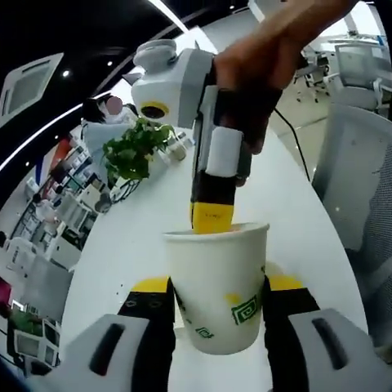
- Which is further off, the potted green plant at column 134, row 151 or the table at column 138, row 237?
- The farther one is the potted green plant.
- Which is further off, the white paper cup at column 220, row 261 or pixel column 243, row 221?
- The farther one is pixel column 243, row 221.
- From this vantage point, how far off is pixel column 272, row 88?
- The depth is 12.5 centimetres.
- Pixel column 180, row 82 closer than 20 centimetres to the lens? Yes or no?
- yes
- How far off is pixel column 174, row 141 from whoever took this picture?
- About 82.5 centimetres from the camera.
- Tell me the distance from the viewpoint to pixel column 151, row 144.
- 76.0 centimetres.
